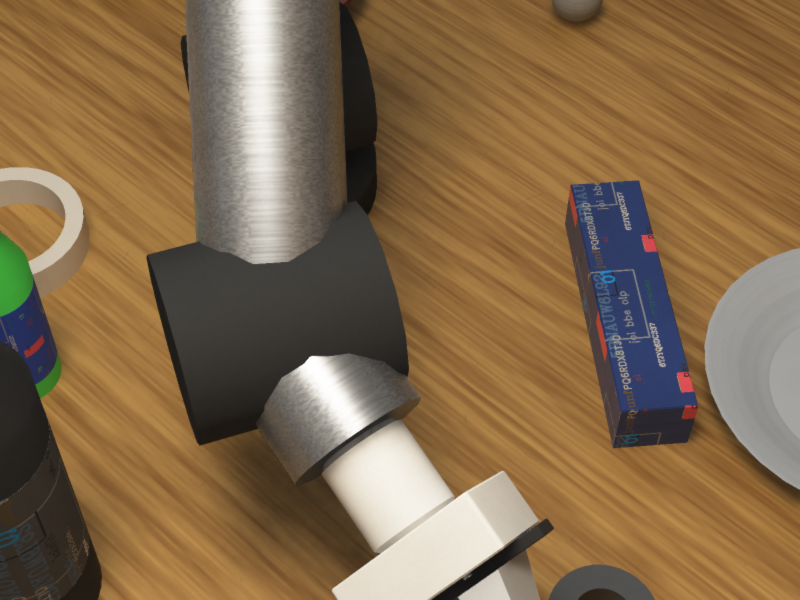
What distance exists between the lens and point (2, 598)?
71.2 cm

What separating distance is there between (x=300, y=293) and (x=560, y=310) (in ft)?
1.021

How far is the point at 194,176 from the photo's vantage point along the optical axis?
2.171 ft

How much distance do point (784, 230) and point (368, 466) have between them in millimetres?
431

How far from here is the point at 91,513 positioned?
81.3 cm

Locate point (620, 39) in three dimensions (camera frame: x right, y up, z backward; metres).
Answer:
(0.167, 0.197, -1.062)

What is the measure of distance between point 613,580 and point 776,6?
1.723 ft

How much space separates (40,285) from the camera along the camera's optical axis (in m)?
0.902

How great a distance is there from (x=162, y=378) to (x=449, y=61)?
340 millimetres

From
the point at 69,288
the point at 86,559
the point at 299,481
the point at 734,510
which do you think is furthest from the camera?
the point at 69,288

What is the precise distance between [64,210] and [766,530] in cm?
49.0

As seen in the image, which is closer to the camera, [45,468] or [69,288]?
[45,468]

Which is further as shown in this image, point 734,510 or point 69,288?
point 69,288

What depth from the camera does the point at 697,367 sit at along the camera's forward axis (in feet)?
2.876

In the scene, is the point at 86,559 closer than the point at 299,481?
No

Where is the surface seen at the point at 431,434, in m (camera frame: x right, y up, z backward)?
(0.019, -0.081, -0.846)

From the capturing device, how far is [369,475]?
635mm

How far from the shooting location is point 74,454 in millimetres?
838

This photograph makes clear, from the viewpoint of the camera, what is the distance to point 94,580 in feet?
2.523

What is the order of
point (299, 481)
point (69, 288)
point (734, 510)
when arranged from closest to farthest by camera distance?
point (299, 481)
point (734, 510)
point (69, 288)

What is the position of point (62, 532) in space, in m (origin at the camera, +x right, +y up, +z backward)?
(-0.169, -0.117, -0.706)

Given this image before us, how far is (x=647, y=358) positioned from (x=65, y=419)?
0.352 metres

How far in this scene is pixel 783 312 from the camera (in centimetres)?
89.2
